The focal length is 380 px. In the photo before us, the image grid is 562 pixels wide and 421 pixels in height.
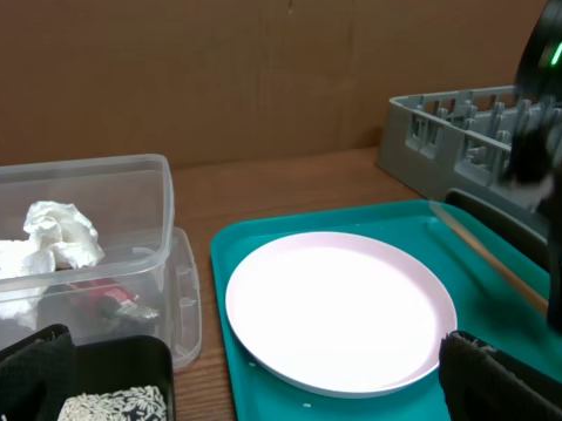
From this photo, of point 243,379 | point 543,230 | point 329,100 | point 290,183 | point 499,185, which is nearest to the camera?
point 243,379

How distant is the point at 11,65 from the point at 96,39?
0.381 feet

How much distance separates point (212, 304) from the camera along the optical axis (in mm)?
339

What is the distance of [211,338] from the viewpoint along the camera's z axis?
307 millimetres

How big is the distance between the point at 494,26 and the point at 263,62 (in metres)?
0.399

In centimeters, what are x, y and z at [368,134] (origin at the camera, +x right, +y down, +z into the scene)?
(15.3, -13.4, 67.8)

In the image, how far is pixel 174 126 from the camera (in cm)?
57.2

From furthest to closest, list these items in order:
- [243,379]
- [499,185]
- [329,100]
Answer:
[329,100], [499,185], [243,379]

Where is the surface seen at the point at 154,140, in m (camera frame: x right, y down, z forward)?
(-0.195, -0.108, 0.573)

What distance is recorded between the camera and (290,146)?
644 millimetres

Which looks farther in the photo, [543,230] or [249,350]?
[543,230]

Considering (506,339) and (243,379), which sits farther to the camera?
(506,339)

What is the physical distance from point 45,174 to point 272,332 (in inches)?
10.21

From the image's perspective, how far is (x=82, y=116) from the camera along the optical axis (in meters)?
0.529

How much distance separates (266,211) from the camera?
0.489m

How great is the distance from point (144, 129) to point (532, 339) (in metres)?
0.526

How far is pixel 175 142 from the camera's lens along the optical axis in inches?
23.00

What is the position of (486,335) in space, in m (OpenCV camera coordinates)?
(0.166, 0.102, 0.316)

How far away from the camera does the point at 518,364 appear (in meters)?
0.077

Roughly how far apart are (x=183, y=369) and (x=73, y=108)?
0.419m

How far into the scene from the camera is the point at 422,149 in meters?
0.523

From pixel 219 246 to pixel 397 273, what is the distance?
0.585 ft

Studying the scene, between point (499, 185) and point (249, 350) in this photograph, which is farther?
point (499, 185)
